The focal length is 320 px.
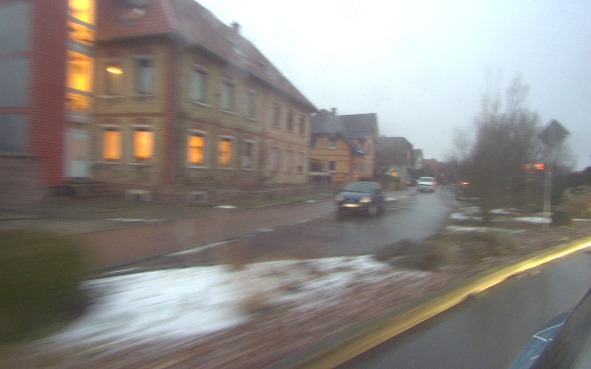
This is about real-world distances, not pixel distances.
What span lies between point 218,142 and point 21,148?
8.21 metres

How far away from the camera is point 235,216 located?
1091 cm

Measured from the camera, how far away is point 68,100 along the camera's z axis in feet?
45.4

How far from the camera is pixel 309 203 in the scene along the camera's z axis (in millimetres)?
16768

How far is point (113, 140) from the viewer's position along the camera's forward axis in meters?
15.4

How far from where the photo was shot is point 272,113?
21593 millimetres

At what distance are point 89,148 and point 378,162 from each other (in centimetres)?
4284

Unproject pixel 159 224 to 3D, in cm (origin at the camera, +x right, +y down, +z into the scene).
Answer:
(-366, 103, 848)

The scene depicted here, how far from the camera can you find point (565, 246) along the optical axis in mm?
6549

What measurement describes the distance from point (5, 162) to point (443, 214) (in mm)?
16627

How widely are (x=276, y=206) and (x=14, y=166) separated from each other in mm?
9185

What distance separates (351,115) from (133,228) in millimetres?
40669

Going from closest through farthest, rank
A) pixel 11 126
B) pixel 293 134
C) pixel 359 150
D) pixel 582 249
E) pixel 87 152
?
1. pixel 582 249
2. pixel 11 126
3. pixel 87 152
4. pixel 293 134
5. pixel 359 150

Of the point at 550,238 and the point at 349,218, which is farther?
the point at 349,218

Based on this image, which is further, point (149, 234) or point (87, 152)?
point (87, 152)

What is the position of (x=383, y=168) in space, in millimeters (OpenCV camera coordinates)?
(15164, -2725, 54660)

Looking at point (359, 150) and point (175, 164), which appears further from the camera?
point (359, 150)

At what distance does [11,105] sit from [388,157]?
46.6 meters

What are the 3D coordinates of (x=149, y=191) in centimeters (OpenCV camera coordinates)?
(-642, 28, 1389)

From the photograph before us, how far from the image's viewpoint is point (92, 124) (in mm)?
14954

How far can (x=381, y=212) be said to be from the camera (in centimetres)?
1510

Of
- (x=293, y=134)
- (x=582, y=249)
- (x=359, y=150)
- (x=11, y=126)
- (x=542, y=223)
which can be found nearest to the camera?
(x=582, y=249)

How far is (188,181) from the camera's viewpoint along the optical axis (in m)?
14.7
